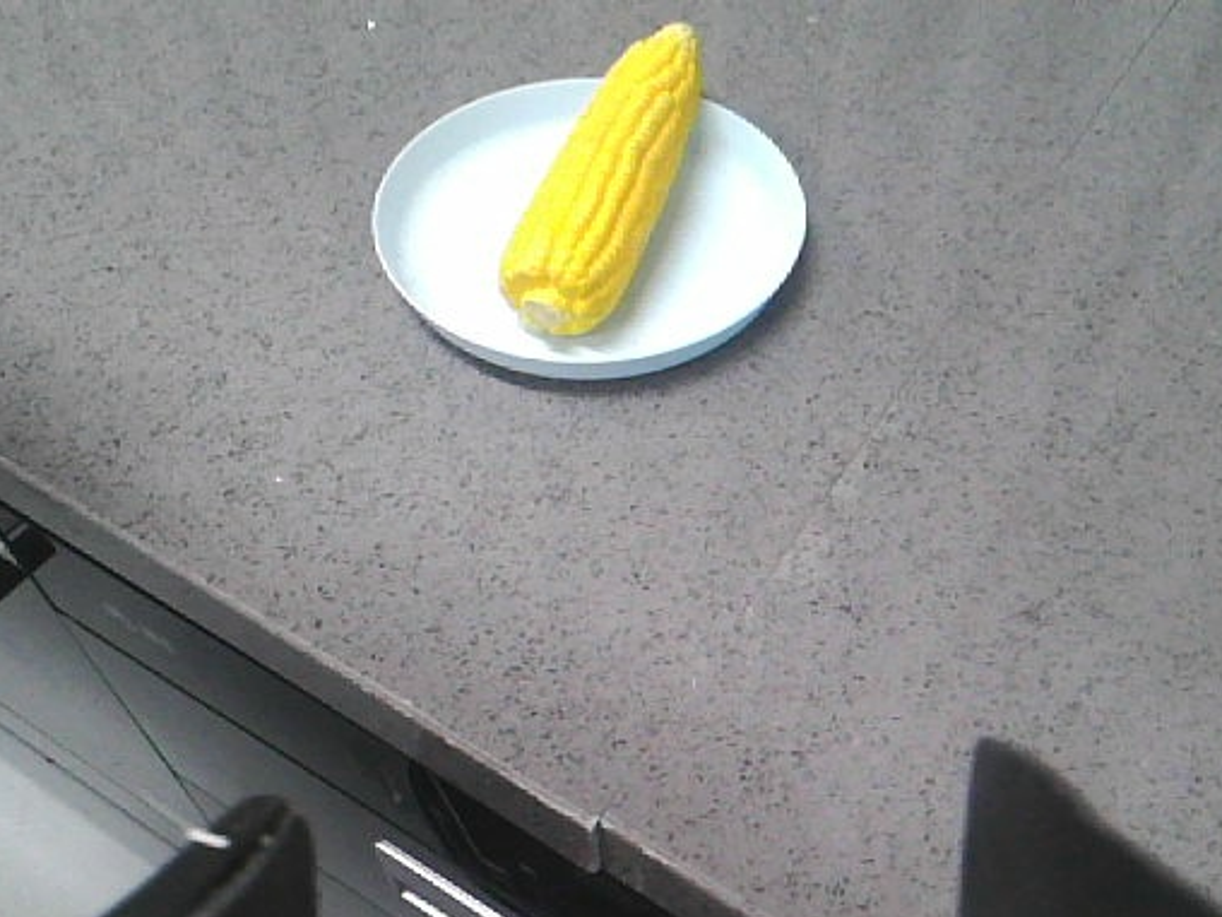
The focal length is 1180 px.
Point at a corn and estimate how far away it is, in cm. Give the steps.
Position in the image: (590, 217)
Edge pixels: (562, 153), (663, 203)
Size in pixels = √((663 - 562)² + (203 - 153)²) = 113 px
Actual size ≈ 4.6 cm
Depth = focal length · actual size / size in pixels = 1180 · 4.6 / 113 = 48.0 cm
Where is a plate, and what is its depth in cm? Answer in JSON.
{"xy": [455, 191], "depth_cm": 53.4}
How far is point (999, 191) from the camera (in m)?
0.54
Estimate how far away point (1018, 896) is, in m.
0.10
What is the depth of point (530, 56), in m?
0.61
